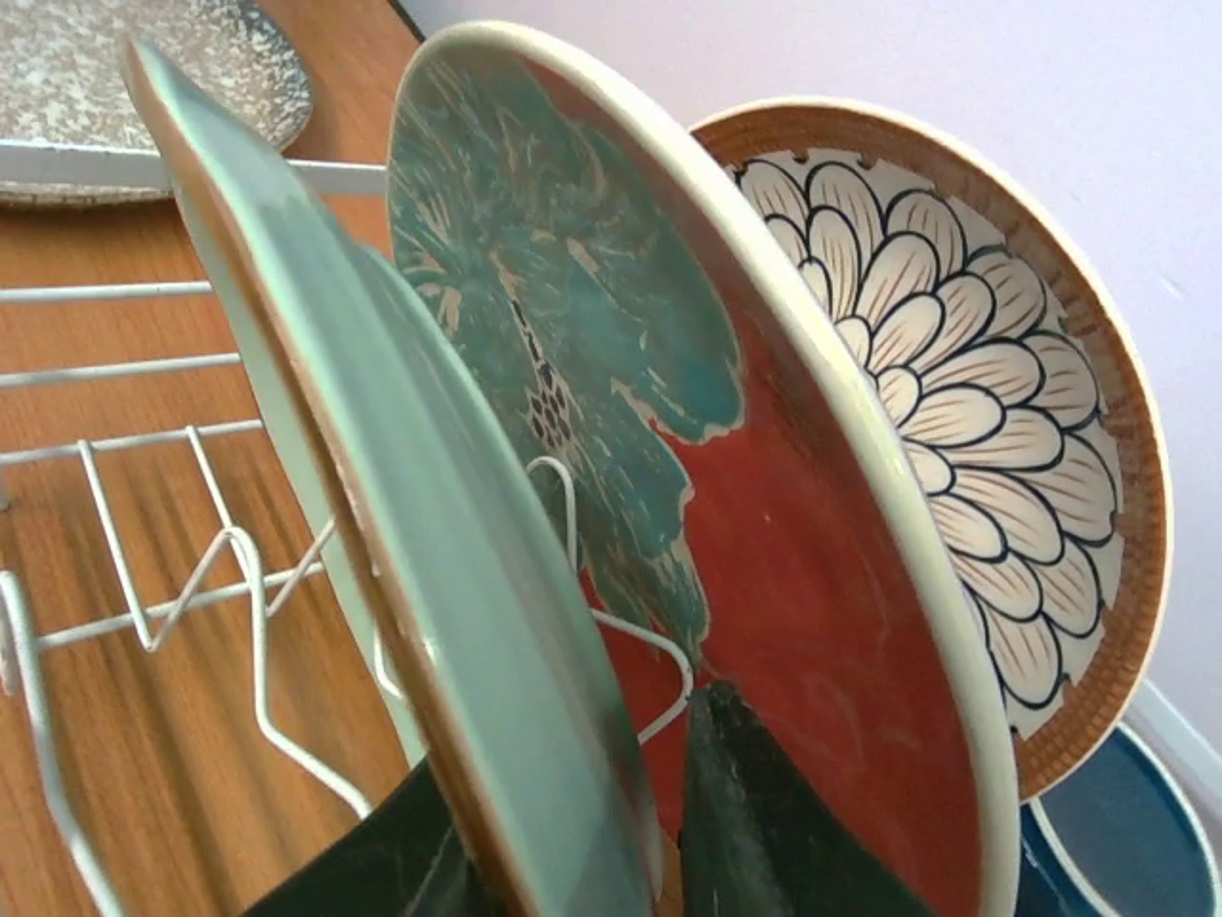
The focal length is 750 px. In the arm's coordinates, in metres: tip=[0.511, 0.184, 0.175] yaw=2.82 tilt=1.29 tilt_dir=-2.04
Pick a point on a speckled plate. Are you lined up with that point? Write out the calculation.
Speckled plate: pixel (62, 85)
Going straight down, the gripper lands: below the picture
Gap right in the picture ~ -0.214 m
Gap up in the picture ~ 0.314 m
Picture right, in the arm's axes = (cos(yaw), sin(yaw)) = (cos(2.82), sin(2.82)) = (-0.949, 0.316)
Picture up, in the arm's axes = (-sin(yaw), cos(yaw)) = (-0.316, -0.949)
Move = gap right * picture right + gap up * picture up = -0.214 * (-0.949, 0.316) + 0.314 * (-0.316, -0.949) = (0.104, -0.366) m
New position = tip + move = (0.511, 0.184) + (0.104, -0.366) = (0.615, -0.182) m
Distance to move = sqrt(0.104**2 + (-0.366)**2) = 0.380 m
Lined up (within 0.02 m)? 0.380 >= 0.02, so no
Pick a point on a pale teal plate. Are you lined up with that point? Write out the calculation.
Pale teal plate: pixel (375, 411)
Going straight down, the gripper lands: below the picture
Gap right in the picture ~ -0.041 m
Gap up in the picture ~ 0.003 m
Picture right, in the arm's axes = (cos(yaw), sin(yaw)) = (cos(2.82), sin(2.82)) = (-0.949, 0.316)
Picture up, in the arm's axes = (-sin(yaw), cos(yaw)) = (-0.316, -0.949)
Move = gap right * picture right + gap up * picture up = -0.041 * (-0.949, 0.316) + 0.003 * (-0.316, -0.949) = (0.038, -0.016) m
New position = tip + move = (0.511, 0.184) + (0.038, -0.016) = (0.549, 0.168) m
Distance to move = sqrt(0.038**2 + (-0.016)**2) = 0.041 m
Lined up (within 0.02 m)? 0.041 >= 0.02, so no
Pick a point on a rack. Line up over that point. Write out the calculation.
Rack: pixel (350, 180)
Going straight down, the gripper lands: below the picture
Gap right in the picture ~ -0.067 m
Gap up in the picture ~ 0.165 m
Picture right, in the arm's axes = (cos(yaw), sin(yaw)) = (cos(2.82), sin(2.82)) = (-0.949, 0.316)
Picture up, in the arm's axes = (-sin(yaw), cos(yaw)) = (-0.316, -0.949)
Move = gap right * picture right + gap up * picture up = -0.067 * (-0.949, 0.316) + 0.165 * (-0.316, -0.949) = (0.011, -0.178) m
New position = tip + move = (0.511, 0.184) + (0.011, -0.178) = (0.522, 0.006) m
Distance to move = sqrt(0.011**2 + (-0.178)**2) = 0.178 m
Lined up to begin with (within 0.02 m)? 0.178 >= 0.02, so no
